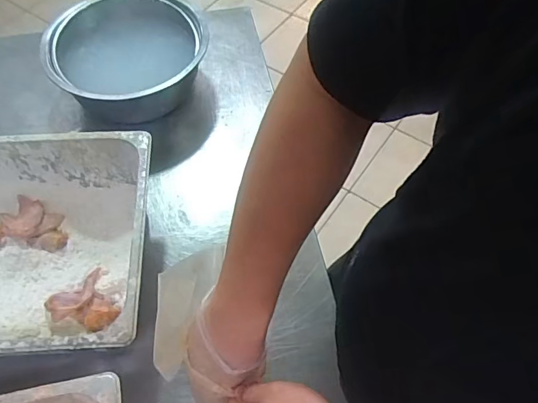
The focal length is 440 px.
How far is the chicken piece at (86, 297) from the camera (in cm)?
65.2
